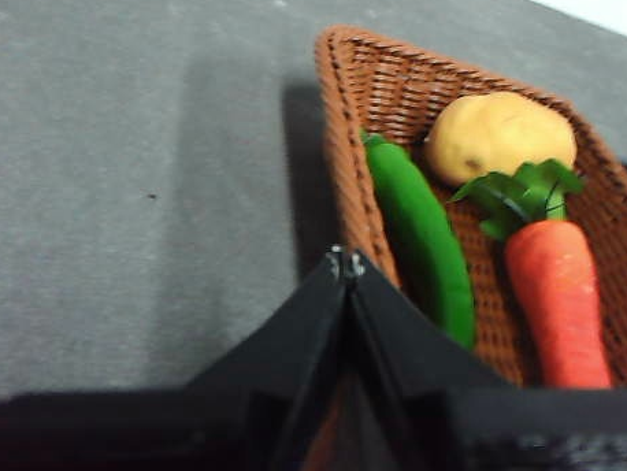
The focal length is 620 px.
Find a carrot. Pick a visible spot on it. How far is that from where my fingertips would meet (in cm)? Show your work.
Where the fingertips would meet: at (346, 270), depth: about 13.3 cm
Carrot: at (555, 289), depth: about 28.8 cm
Forward = object depth - fingertip depth = 28.8 - 13.3 = 15.5 cm
Right of the fingertips: about 9.6 cm
Down from the fingertips: about 4.0 cm
Distance = sqrt(forward^2 + right^2 + down^2) = sqrt(15.5^2 + 9.6^2 + 4.0^2) = 18.7 cm
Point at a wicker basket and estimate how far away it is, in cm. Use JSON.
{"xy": [351, 136], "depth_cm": 28.1}
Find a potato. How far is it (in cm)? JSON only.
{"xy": [501, 136], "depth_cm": 34.7}
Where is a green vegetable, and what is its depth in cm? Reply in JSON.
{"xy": [419, 232], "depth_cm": 29.0}
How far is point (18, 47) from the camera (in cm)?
33.4
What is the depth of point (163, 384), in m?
0.224
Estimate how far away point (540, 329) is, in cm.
28.1
